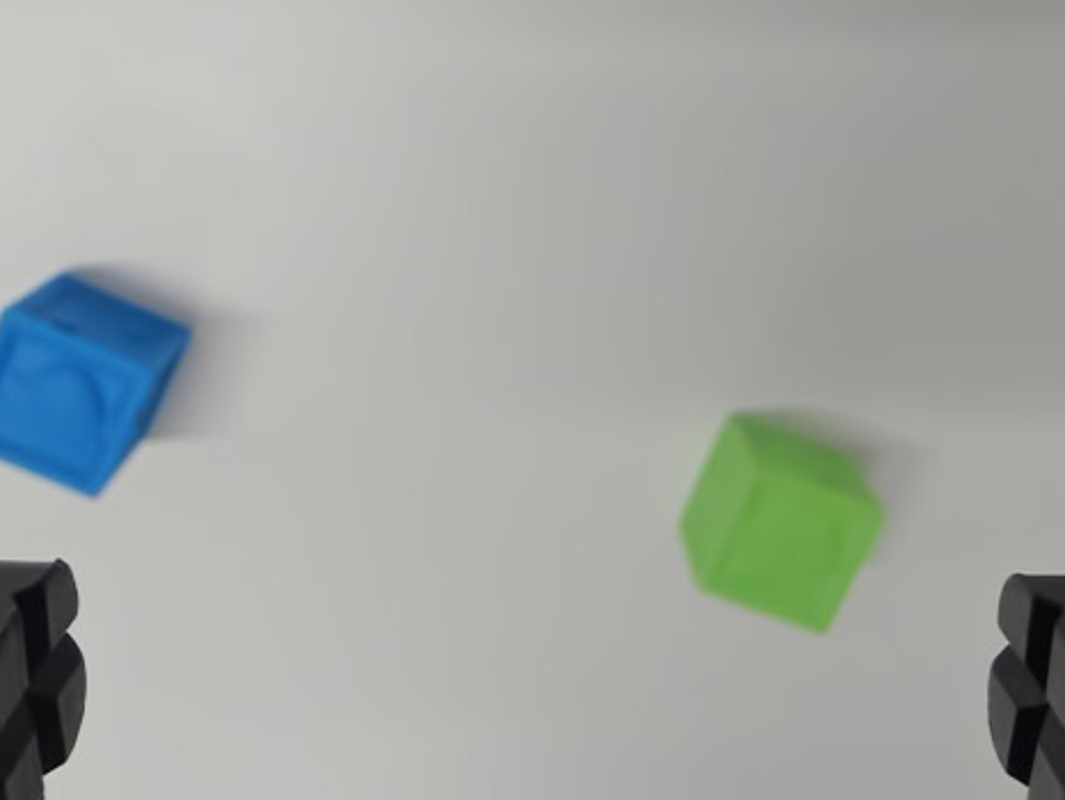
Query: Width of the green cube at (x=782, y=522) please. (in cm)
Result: 7.3 cm.
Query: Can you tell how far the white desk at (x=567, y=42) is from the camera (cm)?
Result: 43.0 cm.
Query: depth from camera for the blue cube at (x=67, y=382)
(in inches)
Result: 15.7 in.
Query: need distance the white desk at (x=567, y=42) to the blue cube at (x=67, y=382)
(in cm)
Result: 21.4 cm.
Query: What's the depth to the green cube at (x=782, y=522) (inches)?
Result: 16.9 in.
